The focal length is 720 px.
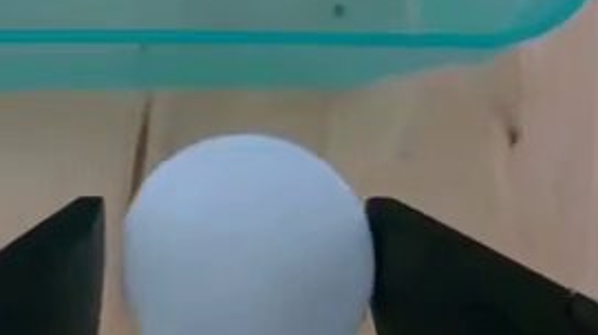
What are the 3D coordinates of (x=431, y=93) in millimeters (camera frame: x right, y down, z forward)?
(31, -18, 183)

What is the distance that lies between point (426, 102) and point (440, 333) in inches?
4.09

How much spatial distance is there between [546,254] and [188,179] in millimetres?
111

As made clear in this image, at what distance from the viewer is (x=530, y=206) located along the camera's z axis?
18.4 centimetres

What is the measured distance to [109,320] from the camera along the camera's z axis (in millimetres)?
165

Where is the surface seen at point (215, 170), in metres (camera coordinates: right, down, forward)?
(-0.012, 0.000, 0.101)

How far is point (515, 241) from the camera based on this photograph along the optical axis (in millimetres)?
182

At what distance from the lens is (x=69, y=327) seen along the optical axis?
0.081 metres

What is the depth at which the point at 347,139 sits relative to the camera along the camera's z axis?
0.178 meters

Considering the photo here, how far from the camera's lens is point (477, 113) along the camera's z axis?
7.26 inches

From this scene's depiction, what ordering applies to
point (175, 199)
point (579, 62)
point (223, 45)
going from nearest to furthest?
point (175, 199) < point (223, 45) < point (579, 62)

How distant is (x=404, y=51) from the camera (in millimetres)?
125

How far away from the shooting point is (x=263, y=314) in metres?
0.100

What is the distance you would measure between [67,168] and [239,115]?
0.044 metres

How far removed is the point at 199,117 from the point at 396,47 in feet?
0.217

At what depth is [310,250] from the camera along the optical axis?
0.101 m

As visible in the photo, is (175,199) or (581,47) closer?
(175,199)

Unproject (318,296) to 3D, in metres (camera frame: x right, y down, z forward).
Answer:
(0.002, 0.017, 0.101)

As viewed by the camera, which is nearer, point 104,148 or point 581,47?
point 104,148

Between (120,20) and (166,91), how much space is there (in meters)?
0.022

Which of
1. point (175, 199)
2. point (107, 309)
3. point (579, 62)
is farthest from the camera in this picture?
point (579, 62)

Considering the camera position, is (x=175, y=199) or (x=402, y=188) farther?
(x=402, y=188)
